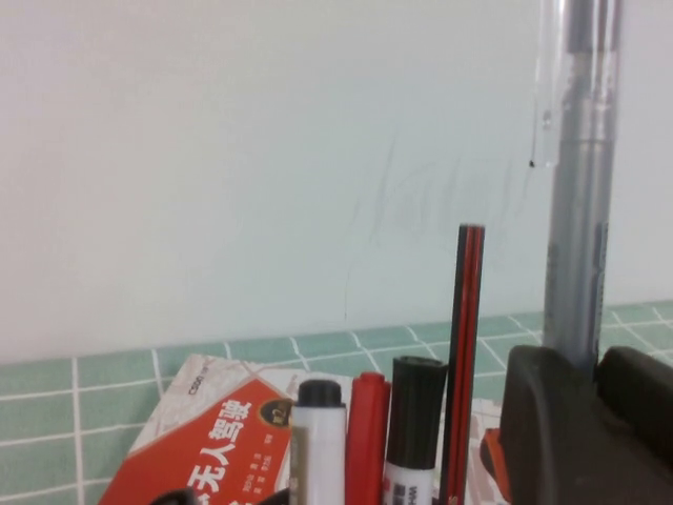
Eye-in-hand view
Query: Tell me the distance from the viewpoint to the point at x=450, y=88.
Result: 446 mm
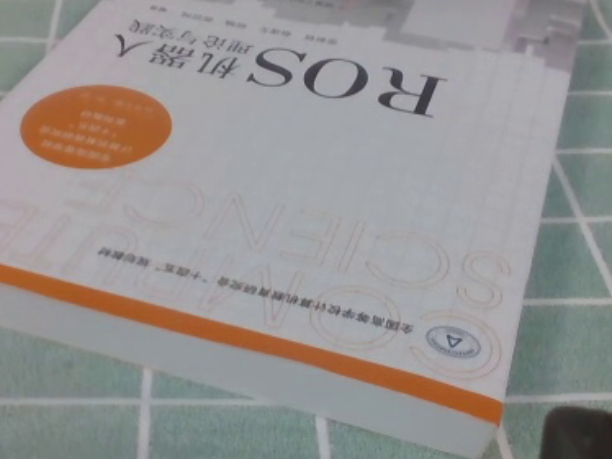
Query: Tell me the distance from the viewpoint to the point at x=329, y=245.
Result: 305 mm
